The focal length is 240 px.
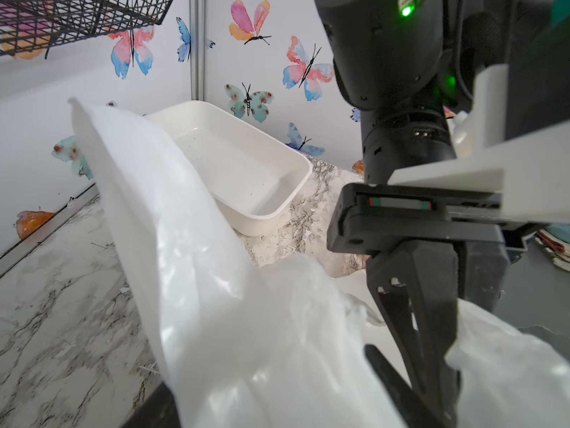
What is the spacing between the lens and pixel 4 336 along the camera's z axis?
0.890ft

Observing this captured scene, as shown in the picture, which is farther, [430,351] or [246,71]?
[246,71]

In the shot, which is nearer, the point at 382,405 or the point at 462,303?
the point at 382,405

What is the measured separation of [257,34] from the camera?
24.65 inches

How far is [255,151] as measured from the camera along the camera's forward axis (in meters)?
0.597

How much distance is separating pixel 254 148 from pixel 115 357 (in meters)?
0.461

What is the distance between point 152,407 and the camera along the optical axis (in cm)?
6.2

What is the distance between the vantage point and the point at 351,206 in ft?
0.354

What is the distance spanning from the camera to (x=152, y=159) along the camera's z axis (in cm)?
7.8

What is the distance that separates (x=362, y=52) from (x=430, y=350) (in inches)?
4.91

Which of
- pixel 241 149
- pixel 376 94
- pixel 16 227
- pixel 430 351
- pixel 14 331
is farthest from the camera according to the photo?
pixel 241 149

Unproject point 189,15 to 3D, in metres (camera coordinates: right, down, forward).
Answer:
(-0.239, -0.462, 0.599)

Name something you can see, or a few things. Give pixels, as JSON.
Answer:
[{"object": "handle strip", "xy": [164, 229]}]

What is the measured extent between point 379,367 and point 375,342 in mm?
179

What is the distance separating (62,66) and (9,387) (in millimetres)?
392

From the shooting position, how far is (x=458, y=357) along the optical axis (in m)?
0.091

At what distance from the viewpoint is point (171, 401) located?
6.1 centimetres

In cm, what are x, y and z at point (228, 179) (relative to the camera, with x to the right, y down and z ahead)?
(-12.9, -7.4, 54.5)
